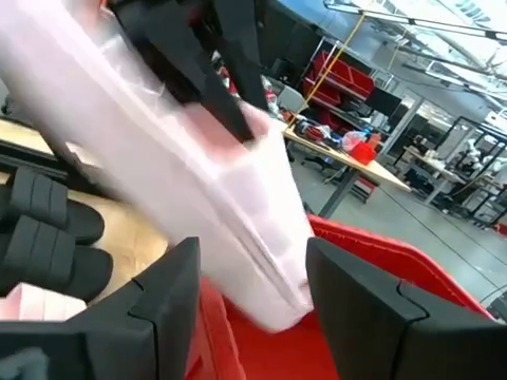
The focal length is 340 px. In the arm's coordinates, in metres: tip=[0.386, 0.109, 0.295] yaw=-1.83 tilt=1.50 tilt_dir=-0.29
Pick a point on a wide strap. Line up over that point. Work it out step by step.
Wide strap: pixel (40, 252)
Going straight down, the gripper lands: below the image
Gap right in the image ≈ -0.132 m
Gap up in the image ≈ 0.235 m
Image right, in the arm's axes = (cos(yaw), sin(yaw)) = (cos(-1.83), sin(-1.83)) = (-0.256, -0.967)
Image up, in the arm's axes = (-sin(yaw), cos(yaw)) = (0.967, -0.256)
Move = gap right * image right + gap up * image up = -0.132 * (-0.256, -0.967) + 0.235 * (0.967, -0.256) = (0.261, 0.067) m
Target = tip + move = (0.386, 0.109) + (0.261, 0.067) = (0.647, 0.176) m
Distance to move = sqrt(0.261^2 + 0.067^2) = 0.269 m
Lined up before the move (within 0.02 m)? 0.269 >= 0.02, so no
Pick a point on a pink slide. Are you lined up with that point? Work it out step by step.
Pink slide: pixel (33, 304)
Going straight down, the gripper lands: below the image
Gap right in the image ≈ -0.106 m
Gap up in the image ≈ 0.169 m
Image right, in the arm's axes = (cos(yaw), sin(yaw)) = (cos(-1.83), sin(-1.83)) = (-0.256, -0.967)
Image up, in the arm's axes = (-sin(yaw), cos(yaw)) = (0.967, -0.256)
Move = gap right * image right + gap up * image up = -0.106 * (-0.256, -0.967) + 0.169 * (0.967, -0.256) = (0.191, 0.059) m
Target = tip + move = (0.386, 0.109) + (0.191, 0.059) = (0.577, 0.168) m
Distance to move = sqrt(0.191^2 + 0.059^2) = 0.200 m
Lined up (within 0.02 m)? 0.200 >= 0.02, so no
